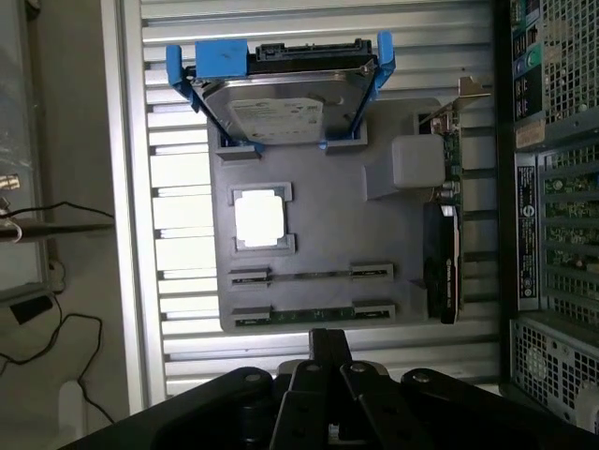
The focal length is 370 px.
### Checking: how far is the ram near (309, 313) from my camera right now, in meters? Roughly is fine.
0.34m

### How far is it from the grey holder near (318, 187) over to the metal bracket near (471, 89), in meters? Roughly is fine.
0.15m

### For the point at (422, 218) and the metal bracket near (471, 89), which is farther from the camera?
The point at (422, 218)

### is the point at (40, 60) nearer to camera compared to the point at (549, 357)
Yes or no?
No

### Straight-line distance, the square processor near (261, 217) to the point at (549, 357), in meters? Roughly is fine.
0.26m

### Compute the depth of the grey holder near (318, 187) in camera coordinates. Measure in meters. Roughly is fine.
0.34m

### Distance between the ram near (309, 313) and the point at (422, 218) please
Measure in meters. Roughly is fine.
0.14m

